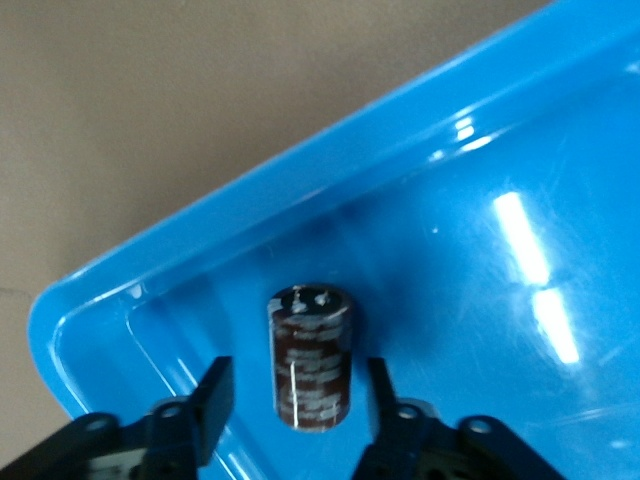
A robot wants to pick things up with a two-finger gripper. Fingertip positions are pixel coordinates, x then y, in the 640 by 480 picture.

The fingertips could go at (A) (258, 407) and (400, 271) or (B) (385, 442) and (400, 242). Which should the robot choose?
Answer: A

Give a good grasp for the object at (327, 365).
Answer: [[256, 338], [382, 352]]

